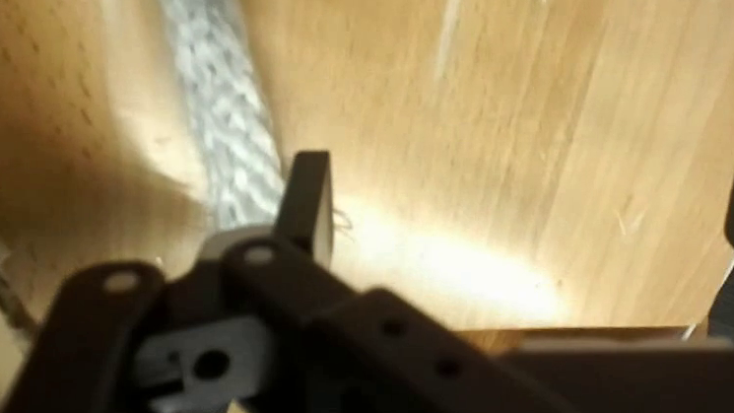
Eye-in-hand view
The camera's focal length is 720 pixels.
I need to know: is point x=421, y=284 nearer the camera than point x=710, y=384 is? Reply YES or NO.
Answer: NO
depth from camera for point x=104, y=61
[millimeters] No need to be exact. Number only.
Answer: 176
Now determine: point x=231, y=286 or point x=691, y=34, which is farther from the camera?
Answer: point x=691, y=34
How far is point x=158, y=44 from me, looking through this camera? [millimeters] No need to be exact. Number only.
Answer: 176
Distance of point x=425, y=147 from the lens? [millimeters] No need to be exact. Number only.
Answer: 204
